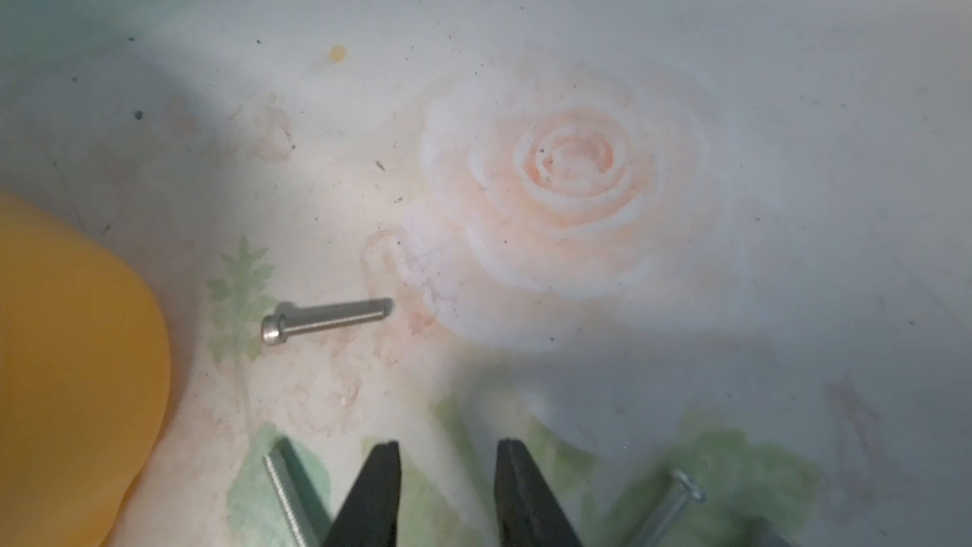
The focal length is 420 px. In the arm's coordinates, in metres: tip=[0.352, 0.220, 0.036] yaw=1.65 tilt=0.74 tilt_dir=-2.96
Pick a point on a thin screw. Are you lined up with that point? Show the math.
Thin screw: at (291, 321)
Going straight down, the gripper lands at: (447, 436)
Gap right in the picture ≈ -0.049 m
Gap up in the picture ≈ 0.029 m
Picture right, in the arm's axes = (cos(yaw), sin(yaw)) = (cos(1.65), sin(1.65)) = (-0.079, 0.997)
Picture up, in the arm's axes = (-sin(yaw), cos(yaw)) = (-0.997, -0.079)
Move = gap right * picture right + gap up * picture up = -0.049 * (-0.079, 0.997) + 0.029 * (-0.997, -0.079) = (-0.025, -0.051) m
Goal = tip + move = (0.352, 0.220) + (-0.025, -0.051) = (0.327, 0.169) m
Length of the move = sqrt((-0.025)^2 + (-0.051)^2) = 0.057 m
Lined up (within 0.02 m)? 0.057 >= 0.02, so no
